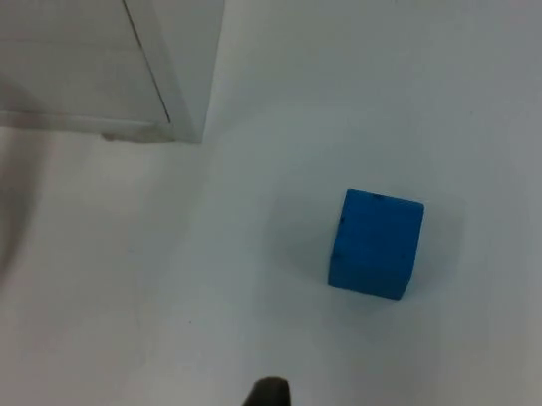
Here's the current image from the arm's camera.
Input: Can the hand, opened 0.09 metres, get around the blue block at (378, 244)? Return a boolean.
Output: true
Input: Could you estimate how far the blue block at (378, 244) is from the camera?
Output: The z-distance from the camera to the blue block at (378, 244) is 36.6 centimetres.
